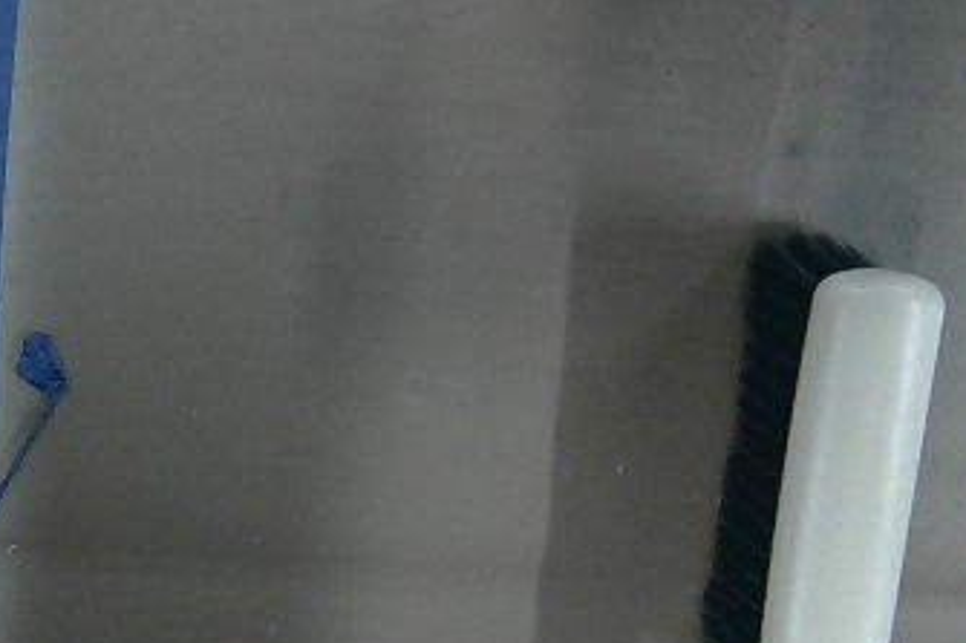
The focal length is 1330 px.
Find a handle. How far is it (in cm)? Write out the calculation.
Location: (872, 338)
Endpoints: (767, 604), (889, 624)
Apparent span = sqrt((889 - 767)**2 + (624 - 604)**2) = 124 px
Physical span ~ 3.8 cm
Depth = focal length * physical span / apparent span = 1330 * 3.8 / 124 = 40.8 cm
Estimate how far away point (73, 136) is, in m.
0.390
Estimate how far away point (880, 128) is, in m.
0.421
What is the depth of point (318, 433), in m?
0.414
